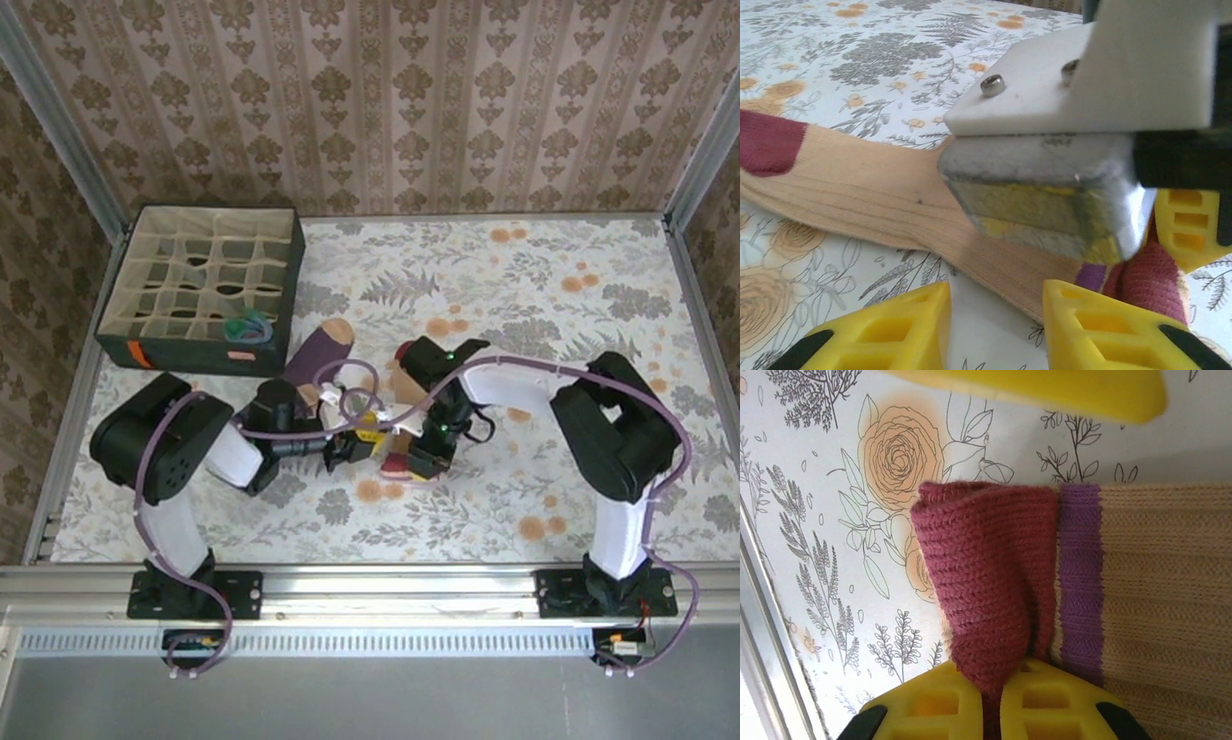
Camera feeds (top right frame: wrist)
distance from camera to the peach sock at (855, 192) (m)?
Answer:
Roughly 0.168 metres from the viewpoint.
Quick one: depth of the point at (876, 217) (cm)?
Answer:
I'd say 15.9 centimetres.
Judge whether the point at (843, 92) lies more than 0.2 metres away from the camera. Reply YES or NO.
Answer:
YES.
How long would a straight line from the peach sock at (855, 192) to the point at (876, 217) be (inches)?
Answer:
Roughly 0.9 inches in a straight line.
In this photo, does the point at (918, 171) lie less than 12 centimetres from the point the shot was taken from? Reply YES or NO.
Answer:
NO.
